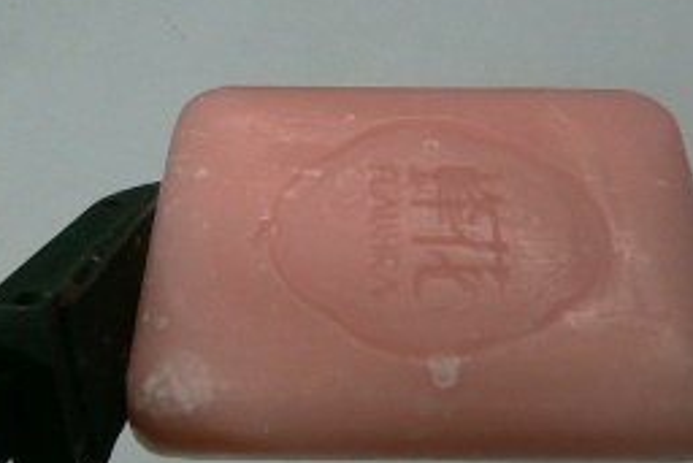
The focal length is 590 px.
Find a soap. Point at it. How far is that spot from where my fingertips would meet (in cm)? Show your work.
Where the fingertips would meet: at (411, 228), depth: about 11.2 cm
Soap: at (434, 293), depth: about 7.2 cm
Ahead = object depth - fingertip depth = 7.2 - 11.2 = -4.0 cm
Right of the fingertips: about 0.0 cm
Down from the fingertips: about 0.6 cm
Total distance = sqrt(ahead^2 + right^2 + down^2) = sqrt((-4.0)^2 + 0.0^2 + 0.6^2) = 4.0 cm
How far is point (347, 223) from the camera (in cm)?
7.6
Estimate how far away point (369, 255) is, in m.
0.074
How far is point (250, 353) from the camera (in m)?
0.069
